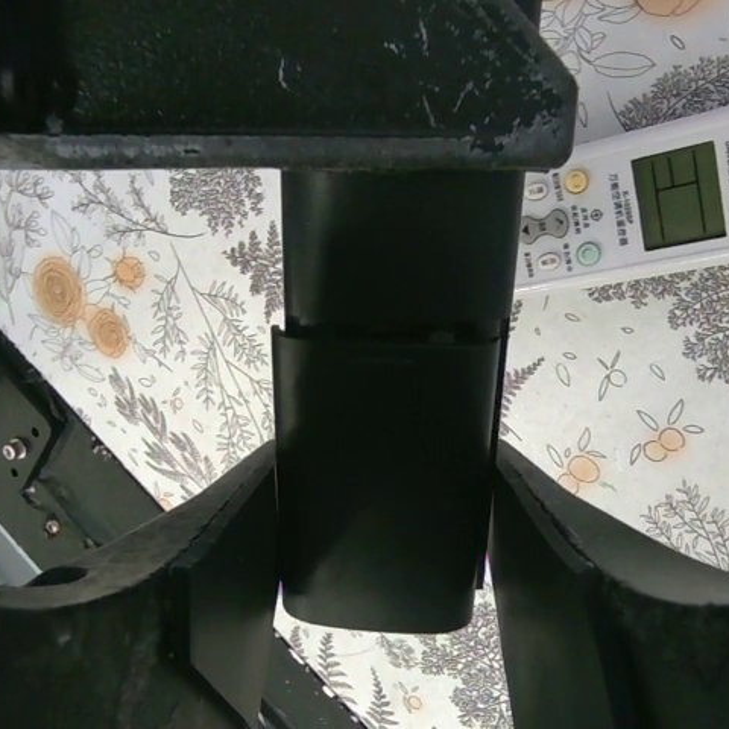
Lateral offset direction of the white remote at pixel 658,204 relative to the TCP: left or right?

Should be right.

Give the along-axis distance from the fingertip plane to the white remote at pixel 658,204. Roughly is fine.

Roughly 0.10 meters ahead of the tips.

